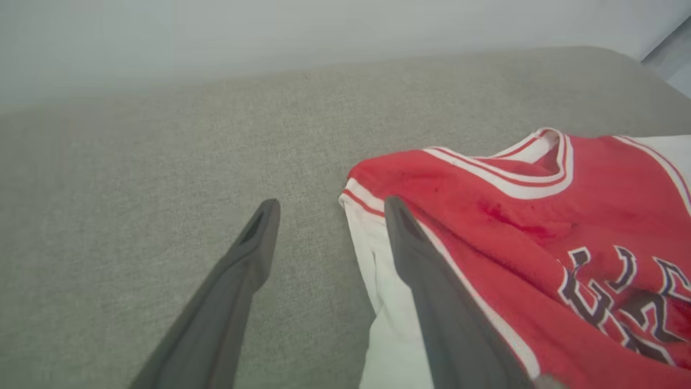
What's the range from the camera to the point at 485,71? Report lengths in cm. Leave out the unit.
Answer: 33.2
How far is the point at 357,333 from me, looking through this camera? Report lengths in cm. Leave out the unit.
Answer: 15.2
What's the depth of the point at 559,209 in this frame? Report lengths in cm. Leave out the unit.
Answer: 20.0
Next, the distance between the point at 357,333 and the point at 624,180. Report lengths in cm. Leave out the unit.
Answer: 26.2
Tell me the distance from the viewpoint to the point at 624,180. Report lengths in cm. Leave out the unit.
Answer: 21.7
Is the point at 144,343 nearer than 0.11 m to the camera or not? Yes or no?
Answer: No
